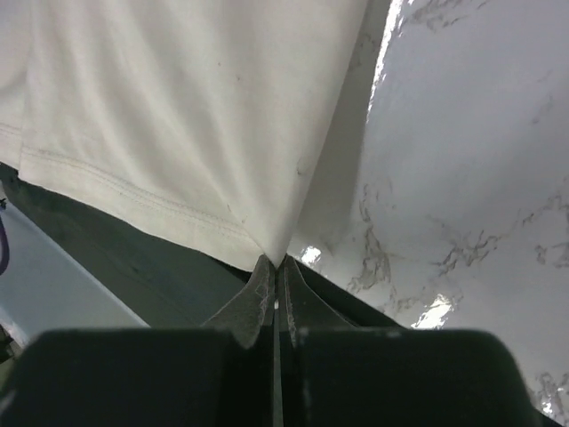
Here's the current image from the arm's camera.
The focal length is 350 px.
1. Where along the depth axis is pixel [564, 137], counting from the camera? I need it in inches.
3.7 inches.
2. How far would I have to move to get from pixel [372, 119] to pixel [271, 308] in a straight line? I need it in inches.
2.9 inches.
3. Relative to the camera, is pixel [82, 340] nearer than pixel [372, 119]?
Yes.
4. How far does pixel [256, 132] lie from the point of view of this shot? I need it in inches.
5.0 inches.
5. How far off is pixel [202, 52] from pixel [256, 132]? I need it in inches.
1.4 inches.
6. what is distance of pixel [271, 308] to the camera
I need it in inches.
3.6 inches.
